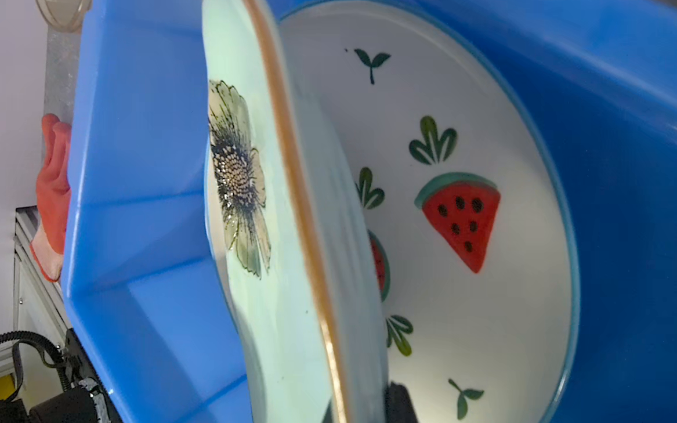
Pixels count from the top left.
<question>How far away from the viewer does the point at (175, 221) sit (millimeters)?</question>
<answer>Around 262mm</answer>
<question>the point at (14, 95) vs the point at (676, 259), which is further away</question>
<answer>The point at (14, 95)</answer>
<question>Please report the distance between the lens and the watermelon plate @ (464, 213). I need it in millimeters.</question>
<answer>Around 136mm</answer>
<question>In terms of depth, which comes first from the camera: the point at (387, 413) or the point at (160, 197)?</question>
<answer>The point at (387, 413)</answer>
<question>please estimate depth for the point at (241, 419)
I need it in millimeters.</question>
<answer>Around 227mm</answer>
